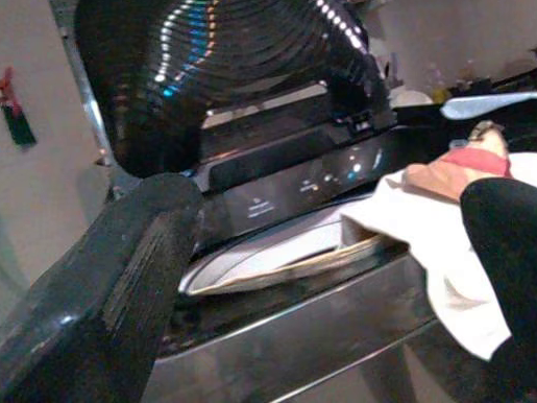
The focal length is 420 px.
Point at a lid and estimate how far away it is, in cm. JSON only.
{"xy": [196, 26], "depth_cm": 64.6}
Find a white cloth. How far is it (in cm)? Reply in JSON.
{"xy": [399, 212], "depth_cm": 35.5}
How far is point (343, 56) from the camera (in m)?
0.72
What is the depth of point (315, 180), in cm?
76.7
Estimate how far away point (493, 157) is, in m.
0.31
